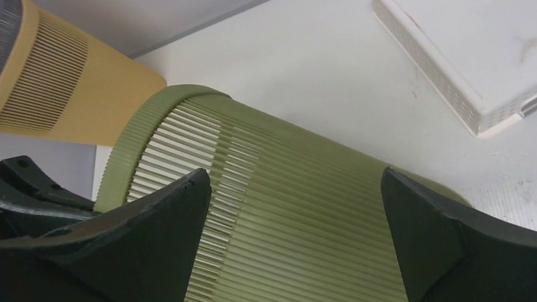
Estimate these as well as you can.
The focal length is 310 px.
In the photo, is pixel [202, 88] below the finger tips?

No.

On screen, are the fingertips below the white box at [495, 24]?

Yes.

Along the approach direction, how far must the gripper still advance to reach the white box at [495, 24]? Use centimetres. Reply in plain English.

It's 29.3cm.

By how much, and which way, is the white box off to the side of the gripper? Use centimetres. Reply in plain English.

Looks like 26.3cm to the right.

